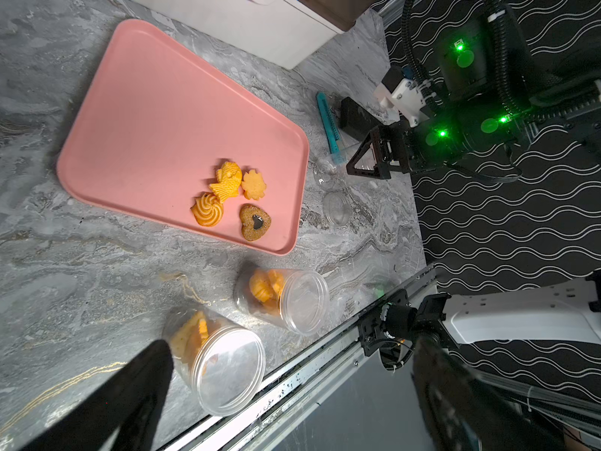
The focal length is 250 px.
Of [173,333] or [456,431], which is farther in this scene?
[173,333]

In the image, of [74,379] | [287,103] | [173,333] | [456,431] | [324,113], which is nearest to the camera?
[456,431]

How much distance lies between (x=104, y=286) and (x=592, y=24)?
0.93 m

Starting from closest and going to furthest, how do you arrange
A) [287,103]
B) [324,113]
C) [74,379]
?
[74,379] < [287,103] < [324,113]

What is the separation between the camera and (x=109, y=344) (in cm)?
25.6

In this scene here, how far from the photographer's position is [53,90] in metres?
0.24

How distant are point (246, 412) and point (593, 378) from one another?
75.0cm

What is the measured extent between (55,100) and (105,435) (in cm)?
31.0

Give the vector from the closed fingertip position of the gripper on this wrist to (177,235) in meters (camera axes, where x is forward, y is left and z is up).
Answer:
(0.209, 0.148, 0.035)

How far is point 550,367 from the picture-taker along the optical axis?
62.8cm

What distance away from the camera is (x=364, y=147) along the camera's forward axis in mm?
386

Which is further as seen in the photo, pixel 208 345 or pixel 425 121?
pixel 425 121

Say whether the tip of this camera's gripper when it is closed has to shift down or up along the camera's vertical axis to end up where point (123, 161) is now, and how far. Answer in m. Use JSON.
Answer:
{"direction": "up", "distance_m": 0.112}

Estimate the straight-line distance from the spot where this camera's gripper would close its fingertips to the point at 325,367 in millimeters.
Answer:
402

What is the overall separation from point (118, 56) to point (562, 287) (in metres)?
0.65

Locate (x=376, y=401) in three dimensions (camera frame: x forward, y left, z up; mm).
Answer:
(528, -153, -330)

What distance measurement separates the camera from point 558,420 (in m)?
0.60

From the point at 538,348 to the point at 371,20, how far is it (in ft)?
2.98

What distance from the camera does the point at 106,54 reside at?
26.3 cm

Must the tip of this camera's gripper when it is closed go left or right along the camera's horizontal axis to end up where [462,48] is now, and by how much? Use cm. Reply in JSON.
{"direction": "right", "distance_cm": 16.0}

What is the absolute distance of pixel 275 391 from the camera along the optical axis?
0.38 m

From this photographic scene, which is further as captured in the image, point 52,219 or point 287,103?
point 287,103

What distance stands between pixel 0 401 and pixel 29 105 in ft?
0.80

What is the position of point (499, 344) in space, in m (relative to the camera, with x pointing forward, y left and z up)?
(0.692, -0.523, -0.291)

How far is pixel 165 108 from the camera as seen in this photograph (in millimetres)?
305

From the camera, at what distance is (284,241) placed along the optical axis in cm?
41.4

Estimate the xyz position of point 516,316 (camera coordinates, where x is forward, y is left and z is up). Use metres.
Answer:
(0.394, -0.325, -0.127)
